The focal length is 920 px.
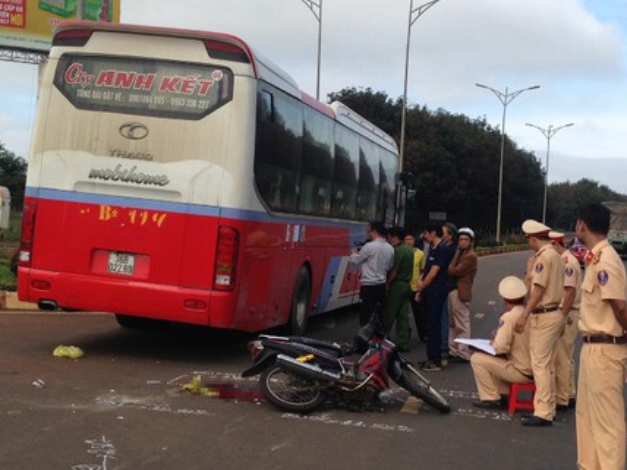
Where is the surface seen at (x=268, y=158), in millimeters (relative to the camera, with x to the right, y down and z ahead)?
(-495, -844, 10217)

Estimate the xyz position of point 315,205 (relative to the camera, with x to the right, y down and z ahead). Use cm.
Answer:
(3, -39, 1232)

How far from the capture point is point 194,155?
960 cm

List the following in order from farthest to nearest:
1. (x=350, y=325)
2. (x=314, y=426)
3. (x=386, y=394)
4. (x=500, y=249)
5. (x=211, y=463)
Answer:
(x=500, y=249) > (x=350, y=325) > (x=386, y=394) > (x=314, y=426) > (x=211, y=463)

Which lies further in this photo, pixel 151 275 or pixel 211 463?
pixel 151 275

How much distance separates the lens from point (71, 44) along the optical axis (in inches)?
390

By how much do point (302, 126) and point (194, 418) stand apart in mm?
5096

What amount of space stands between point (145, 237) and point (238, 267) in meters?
1.02

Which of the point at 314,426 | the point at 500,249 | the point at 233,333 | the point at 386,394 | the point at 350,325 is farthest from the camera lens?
the point at 500,249

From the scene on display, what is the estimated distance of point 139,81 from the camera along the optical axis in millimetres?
9753

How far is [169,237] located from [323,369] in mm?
2633

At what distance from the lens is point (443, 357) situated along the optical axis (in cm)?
1115

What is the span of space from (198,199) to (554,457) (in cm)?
455

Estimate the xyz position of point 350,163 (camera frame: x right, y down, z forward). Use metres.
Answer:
(0.58, -1.12, 14.33)

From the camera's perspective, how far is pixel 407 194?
19.1m

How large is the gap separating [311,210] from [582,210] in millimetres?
6410

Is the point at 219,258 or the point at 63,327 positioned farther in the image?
the point at 63,327

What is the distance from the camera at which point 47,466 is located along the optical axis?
588cm

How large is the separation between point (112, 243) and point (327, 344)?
289 centimetres

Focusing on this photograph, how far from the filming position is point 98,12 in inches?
2027

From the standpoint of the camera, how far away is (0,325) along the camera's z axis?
12.5m

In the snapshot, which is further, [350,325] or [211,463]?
[350,325]

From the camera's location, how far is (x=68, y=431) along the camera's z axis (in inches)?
267
